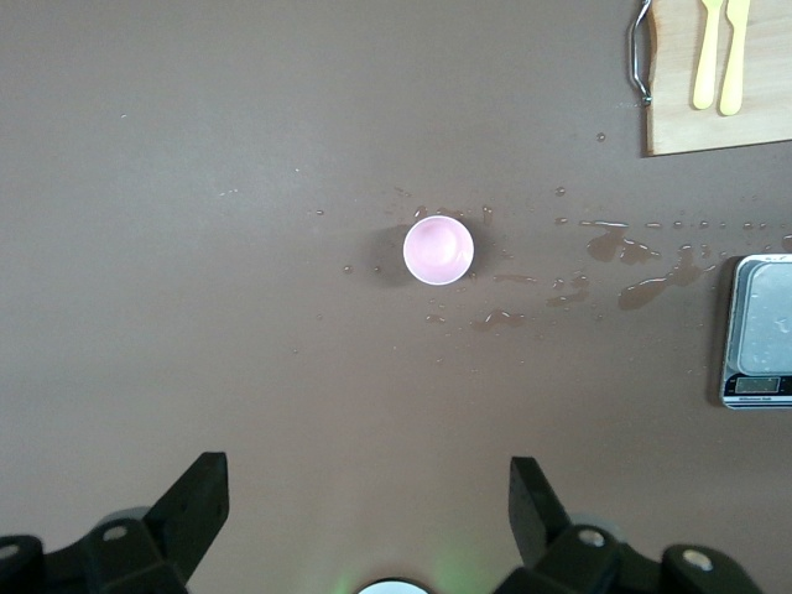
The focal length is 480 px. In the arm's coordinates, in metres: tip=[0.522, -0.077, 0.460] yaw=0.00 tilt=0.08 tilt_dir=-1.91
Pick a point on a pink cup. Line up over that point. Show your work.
Pink cup: pixel (438, 244)
Where the gripper would land: (401, 290)
Offset right in the picture ~ 0.046 m
Offset up in the picture ~ 0.060 m
Picture right, in the arm's axes = (cos(yaw), sin(yaw)) = (cos(0.00), sin(0.00)) = (1.000, 0.000)
Picture up, in the arm's axes = (-sin(yaw), cos(yaw)) = (0.000, 1.000)
Move = offset right * picture right + offset up * picture up = 0.046 * (1.000, 0.000) + 0.060 * (0.000, 1.000) = (0.046, 0.060) m
Target = tip + move = (0.522, -0.077) + (0.046, 0.060) = (0.568, -0.017) m
Distance to move = sqrt(0.046**2 + 0.060**2) = 0.076 m
Lined up before moving (within 0.02 m)? 0.076 >= 0.02, so no
